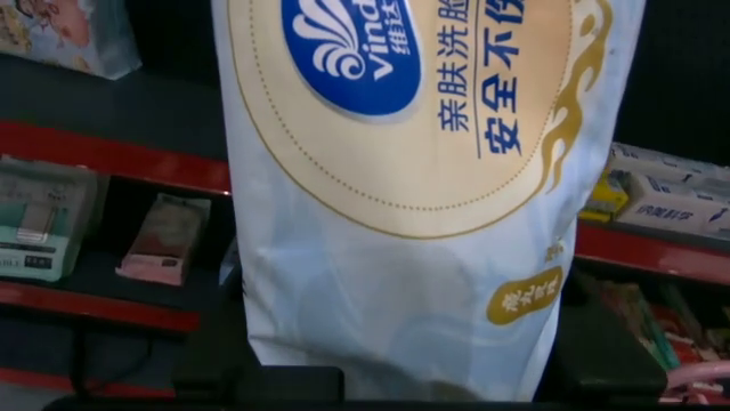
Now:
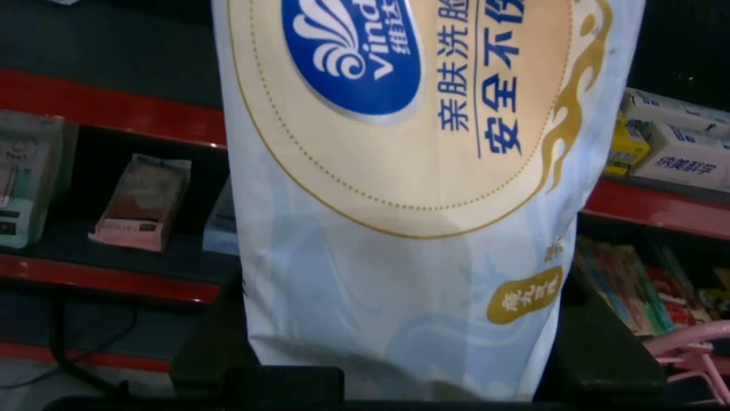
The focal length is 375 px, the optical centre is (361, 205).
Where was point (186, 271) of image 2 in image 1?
[203, 305]
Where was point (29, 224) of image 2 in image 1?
[63, 259]
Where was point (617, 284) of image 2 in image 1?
[622, 323]
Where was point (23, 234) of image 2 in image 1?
[57, 268]
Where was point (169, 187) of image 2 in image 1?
[190, 226]
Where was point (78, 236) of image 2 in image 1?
[105, 271]
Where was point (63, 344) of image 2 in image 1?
[81, 374]
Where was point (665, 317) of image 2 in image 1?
[672, 357]
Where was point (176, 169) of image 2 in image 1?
[197, 208]
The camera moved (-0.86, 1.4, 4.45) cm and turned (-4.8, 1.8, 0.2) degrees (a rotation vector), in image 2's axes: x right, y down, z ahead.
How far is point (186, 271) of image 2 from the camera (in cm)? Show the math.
In image 1: (203, 305)
Lens distortion: small
Corrected for the turn = (203, 305) rotated by (4.8, -1.8, -0.2) degrees = (192, 274)
Parallax in x = 192 - 186 = 6 px, too small to triangulate
Depth ~ 68.2 cm
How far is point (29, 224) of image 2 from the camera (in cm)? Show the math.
In image 1: (63, 259)
Lens distortion: small
Corrected for the turn = (63, 259) rotated by (4.8, -1.8, -0.2) degrees = (46, 229)
Parallax in x = 46 - 29 = 17 px
Pixels from centre = 46 - 361 = -315 px
Depth = (focal length * move right - pixels from centre * move ahead) / parallax = (375 * (-0.86) - (-315) * 4.45) / 17 = (-322.5 - (-1401.75)) / 17 = 1079.25 / 17 = 63.5 cm
